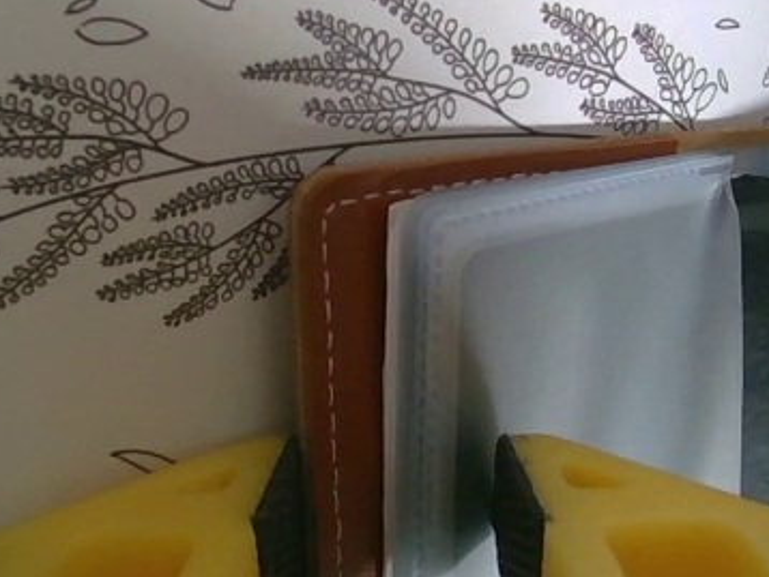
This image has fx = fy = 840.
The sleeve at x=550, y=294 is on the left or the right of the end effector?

Right.

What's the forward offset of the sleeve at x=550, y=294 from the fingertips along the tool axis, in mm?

About 11 millimeters.

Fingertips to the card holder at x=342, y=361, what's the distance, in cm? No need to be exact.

About 2 centimeters.

